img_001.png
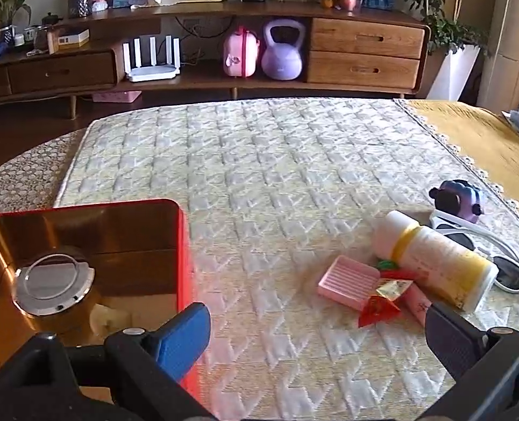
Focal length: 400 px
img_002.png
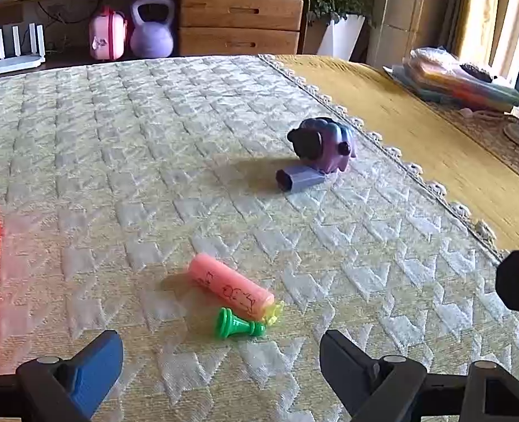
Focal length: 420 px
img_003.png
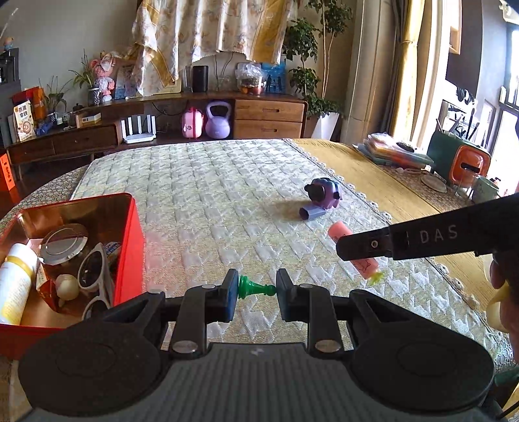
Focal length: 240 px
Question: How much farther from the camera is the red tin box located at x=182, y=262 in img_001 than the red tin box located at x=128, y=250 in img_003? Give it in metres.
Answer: 0.066 metres.

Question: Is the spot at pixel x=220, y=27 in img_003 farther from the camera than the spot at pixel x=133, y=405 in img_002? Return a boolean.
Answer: True

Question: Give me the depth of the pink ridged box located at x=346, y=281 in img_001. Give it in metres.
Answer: 0.321 metres.

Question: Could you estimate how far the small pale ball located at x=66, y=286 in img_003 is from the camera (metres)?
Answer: 0.169 metres.

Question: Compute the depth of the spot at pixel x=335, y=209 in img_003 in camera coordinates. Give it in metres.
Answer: 0.379 metres.

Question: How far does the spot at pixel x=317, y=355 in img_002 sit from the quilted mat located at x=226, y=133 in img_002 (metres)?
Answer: 0.254 metres.

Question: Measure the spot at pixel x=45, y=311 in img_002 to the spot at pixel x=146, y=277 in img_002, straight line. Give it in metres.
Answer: 0.064 metres.

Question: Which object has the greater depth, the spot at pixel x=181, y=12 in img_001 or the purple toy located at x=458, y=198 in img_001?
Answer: The spot at pixel x=181, y=12 in img_001.

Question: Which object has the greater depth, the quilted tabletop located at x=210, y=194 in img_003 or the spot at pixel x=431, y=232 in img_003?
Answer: The quilted tabletop located at x=210, y=194 in img_003.

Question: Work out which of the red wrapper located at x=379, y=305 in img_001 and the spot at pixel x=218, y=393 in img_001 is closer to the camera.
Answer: The spot at pixel x=218, y=393 in img_001.

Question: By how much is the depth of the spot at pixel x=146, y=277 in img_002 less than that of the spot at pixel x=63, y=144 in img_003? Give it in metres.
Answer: 1.074 metres.

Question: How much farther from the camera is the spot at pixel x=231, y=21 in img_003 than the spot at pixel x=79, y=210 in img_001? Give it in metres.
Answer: 1.034 metres.

